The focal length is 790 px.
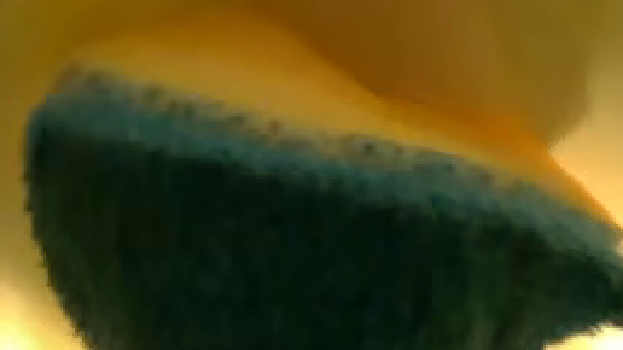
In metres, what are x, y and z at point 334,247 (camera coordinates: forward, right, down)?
(0.075, 0.002, 0.007)

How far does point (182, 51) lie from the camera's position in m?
0.088

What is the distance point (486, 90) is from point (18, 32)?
54 mm

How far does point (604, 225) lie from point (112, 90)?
0.060m

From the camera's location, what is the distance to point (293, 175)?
0.248 ft

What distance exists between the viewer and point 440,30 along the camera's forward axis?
3.64 inches

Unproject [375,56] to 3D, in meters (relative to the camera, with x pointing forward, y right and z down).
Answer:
(0.093, 0.007, -0.014)

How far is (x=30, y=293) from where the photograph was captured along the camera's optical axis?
3.88 inches

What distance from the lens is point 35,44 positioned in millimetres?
89

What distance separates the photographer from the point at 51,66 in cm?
9.0

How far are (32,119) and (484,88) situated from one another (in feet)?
0.173

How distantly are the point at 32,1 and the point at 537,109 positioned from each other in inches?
2.35

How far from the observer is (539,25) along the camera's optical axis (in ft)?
0.304

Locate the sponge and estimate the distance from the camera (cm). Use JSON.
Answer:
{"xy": [303, 341], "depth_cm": 7.4}

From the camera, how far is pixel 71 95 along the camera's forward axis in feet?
0.283
